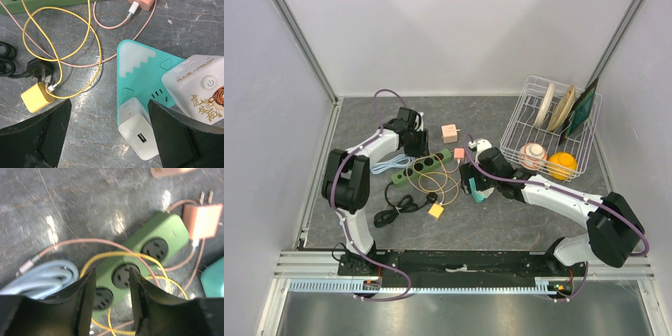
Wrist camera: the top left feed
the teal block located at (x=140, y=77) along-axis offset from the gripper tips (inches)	2
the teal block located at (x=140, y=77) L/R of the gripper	right
